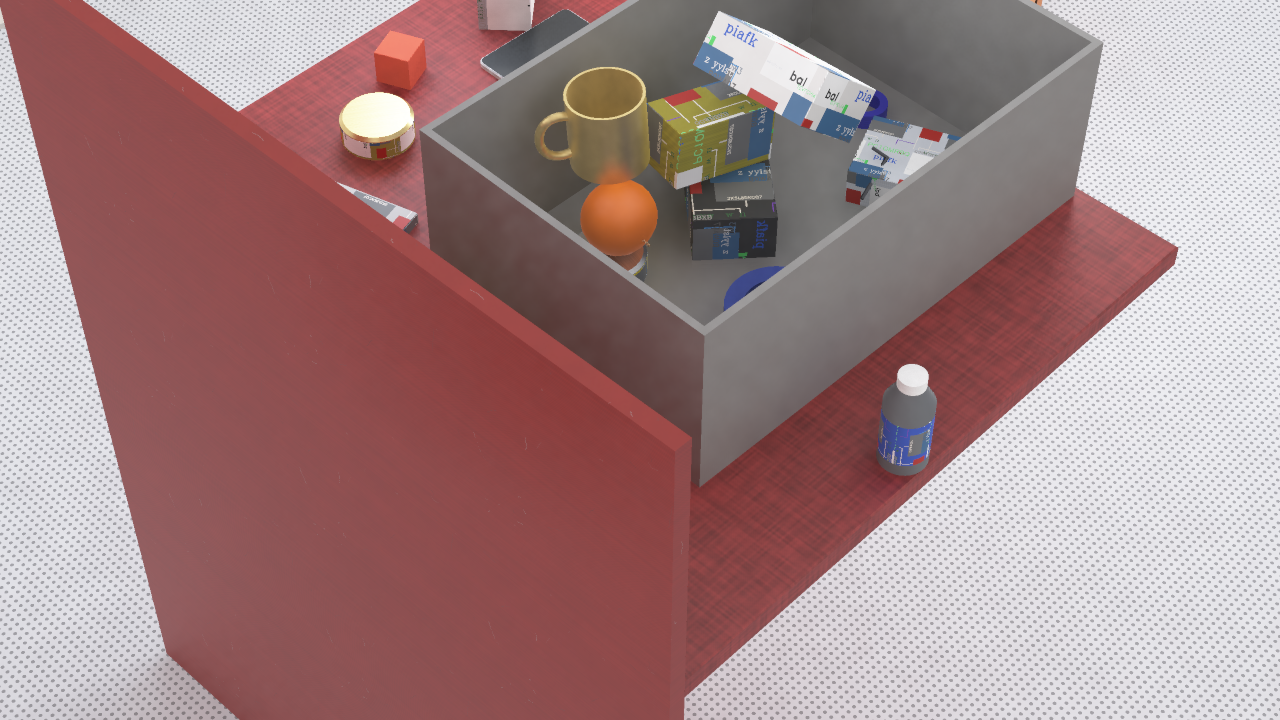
Along the camera's viewing axis, the bottle at x=906, y=422 is 7.3 ft out.
The distance between the lens and the box at x=784, y=77 is 7.7 ft.
The can at x=377, y=126 is at a depth of 8.5 ft.
The point at x=386, y=44 sits 8.8 ft from the camera.
